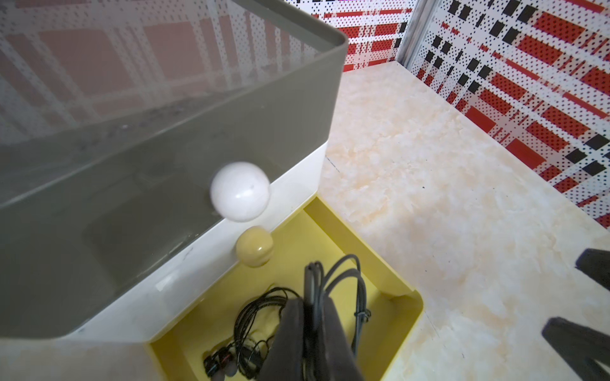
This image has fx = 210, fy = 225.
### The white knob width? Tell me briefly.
The estimated width of the white knob is 27 mm.

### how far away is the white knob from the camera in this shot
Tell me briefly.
The depth at the white knob is 97 mm.

